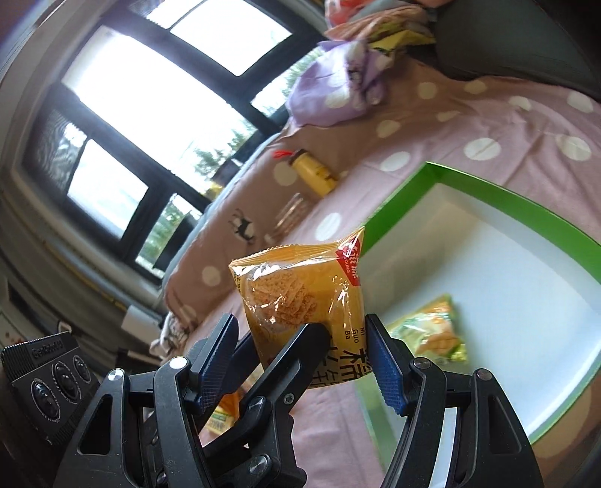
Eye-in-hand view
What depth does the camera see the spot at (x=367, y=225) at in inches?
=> 10.4
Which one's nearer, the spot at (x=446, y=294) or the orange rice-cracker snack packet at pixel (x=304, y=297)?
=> orange rice-cracker snack packet at pixel (x=304, y=297)
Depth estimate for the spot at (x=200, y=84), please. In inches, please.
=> 36.5
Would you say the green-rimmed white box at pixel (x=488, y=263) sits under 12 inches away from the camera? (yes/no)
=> yes
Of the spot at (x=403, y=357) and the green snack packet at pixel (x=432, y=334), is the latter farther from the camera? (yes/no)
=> yes
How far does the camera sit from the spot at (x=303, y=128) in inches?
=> 21.9
